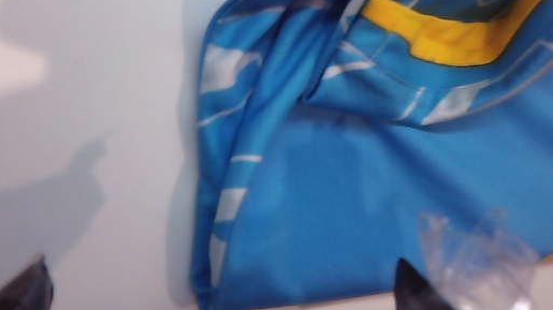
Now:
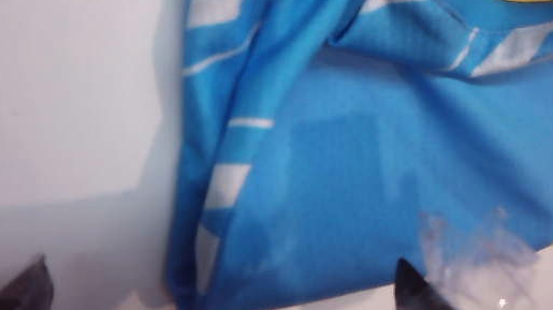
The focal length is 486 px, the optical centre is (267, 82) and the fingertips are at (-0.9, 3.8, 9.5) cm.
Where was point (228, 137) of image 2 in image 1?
[230, 169]
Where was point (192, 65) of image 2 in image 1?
[204, 119]
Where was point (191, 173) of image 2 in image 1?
[206, 199]
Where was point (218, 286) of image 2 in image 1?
[226, 280]
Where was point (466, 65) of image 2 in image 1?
[415, 116]
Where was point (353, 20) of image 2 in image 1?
[318, 84]
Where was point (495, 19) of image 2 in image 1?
[439, 80]
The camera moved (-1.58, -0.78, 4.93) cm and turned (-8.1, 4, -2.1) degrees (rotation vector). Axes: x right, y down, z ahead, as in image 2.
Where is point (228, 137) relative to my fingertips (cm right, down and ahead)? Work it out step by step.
In image 1: (230, 169)
Lens distortion: small
Without the rotation = (230, 169) rotated by (8.1, -4, 2.1) degrees = (194, 98)
Disparity in y = 98 − 137 = -39 px
Pixels from centre = 98 − 82 = 16 px
Depth = (focal length × move down − pixels from centre × move ahead) ÷ disparity = (486 × (-0.78) − 16 × 4.93) ÷ (-39) = (-379.08 − 78.88) ÷ (-39) = -457.96 ÷ (-39) = 11.7 cm
Right of the camera = (x − centre x) × depth ÷ focal length = (228 − 267) × 11.7 ÷ 486 = -0.9 cm
Down from the camera = (y − centre y) × depth ÷ focal length = (137 − 82) × 11.7 ÷ 486 = 1.3 cm
From the fingertips = (right, down, depth) − fingertips = (-0.9, 1.3, 11.7) − (-0.9, 3.8, 9.5) = (0.0, -2.5, 2.2) cm
If I closed now, would that point be between the fingertips? no
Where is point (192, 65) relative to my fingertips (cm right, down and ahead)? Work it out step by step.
In image 1: (204, 119)
Lens distortion: small
Without the rotation = (204, 119) rotated by (8.1, -4, 2.1) degrees = (169, 47)
Disparity in x = 169 − 192 = -23 px
Pixels from centre = 169 − 267 = -98 px
Depth = (focal length × move right − pixels from centre × move ahead) ÷ disparity = (486 × (-1.58) − (-98) × 4.93) ÷ (-23) = (-767.88 − (-483.14)) ÷ (-23) = -284.74 ÷ (-23) = 12.4 cm
Right of the camera = (x − centre x) × depth ÷ focal length = (192 − 267) × 12.4 ÷ 486 = -1.9 cm
Down from the camera = (y − centre y) × depth ÷ focal length = (65 − 82) × 12.4 ÷ 486 = -0.4 cm
From the fingertips = (right, down, depth) − fingertips = (-1.9, -0.4, 12.4) − (-0.9, 3.8, 9.5) = (-1.0, -4.2, 2.9) cm
If I closed now, would that point be between the fingertips? no
